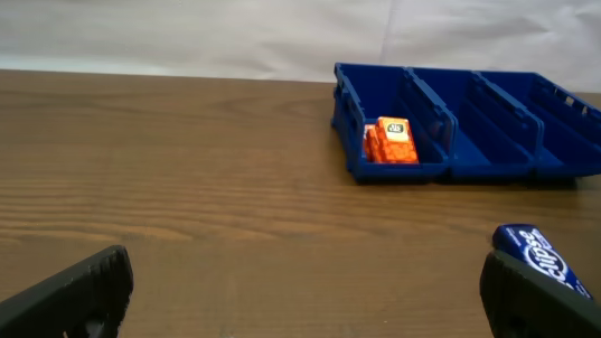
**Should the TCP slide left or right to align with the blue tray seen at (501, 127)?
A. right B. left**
A

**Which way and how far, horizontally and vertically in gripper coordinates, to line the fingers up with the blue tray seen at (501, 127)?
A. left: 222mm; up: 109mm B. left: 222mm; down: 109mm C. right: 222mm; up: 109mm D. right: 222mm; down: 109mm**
D

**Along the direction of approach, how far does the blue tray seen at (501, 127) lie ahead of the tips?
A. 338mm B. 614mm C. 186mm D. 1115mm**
A

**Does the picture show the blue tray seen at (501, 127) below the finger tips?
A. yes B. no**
B

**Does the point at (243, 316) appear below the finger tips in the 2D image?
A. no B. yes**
B

